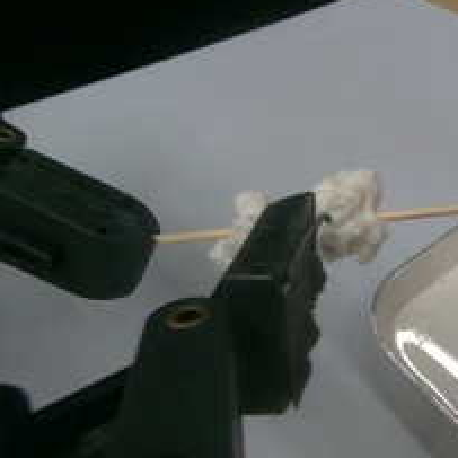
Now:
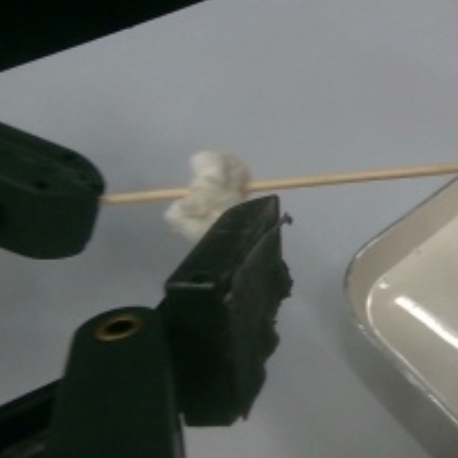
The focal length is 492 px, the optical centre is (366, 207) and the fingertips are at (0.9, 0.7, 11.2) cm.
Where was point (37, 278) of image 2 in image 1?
[81, 314]
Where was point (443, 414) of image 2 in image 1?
out of view
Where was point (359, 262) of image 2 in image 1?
[387, 291]
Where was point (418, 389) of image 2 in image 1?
[443, 412]
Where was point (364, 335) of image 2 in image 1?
[392, 361]
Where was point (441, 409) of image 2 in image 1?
out of view
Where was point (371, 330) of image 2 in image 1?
[398, 354]
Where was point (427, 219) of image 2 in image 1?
[451, 251]
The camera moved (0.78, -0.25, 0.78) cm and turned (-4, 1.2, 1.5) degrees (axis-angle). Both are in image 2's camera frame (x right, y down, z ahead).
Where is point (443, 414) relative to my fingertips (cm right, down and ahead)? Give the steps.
Match in image 1: out of view, so can't triangulate
Depth by eye: about 17.1 cm
Right of the camera = (x - centre x) * depth / focal length = (443 - 366) * 17.1 / 492 = 2.7 cm
Down from the camera = (y - centre y) * depth / focal length = (414 - 207) * 17.1 / 492 = 7.2 cm
From the fingertips = (right, down, depth) - fingertips = (2.7, 7.2, 17.1) - (0.9, 0.7, 11.2) = (1.8, 6.5, 5.9) cm
Between the fingers? no
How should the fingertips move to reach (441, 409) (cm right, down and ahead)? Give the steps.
Match in image 1: out of view, so can't triangulate
Depth by eye: about 17.2 cm
Right of the camera = (x - centre x) * depth / focal length = (441 - 366) * 17.2 / 492 = 2.6 cm
Down from the camera = (y - centre y) * depth / focal length = (409 - 207) * 17.2 / 492 = 7.1 cm
From the fingertips = (right, down, depth) - fingertips = (2.6, 7.1, 17.2) - (0.9, 0.7, 11.2) = (1.7, 6.4, 6.0) cm
Between the fingers? no
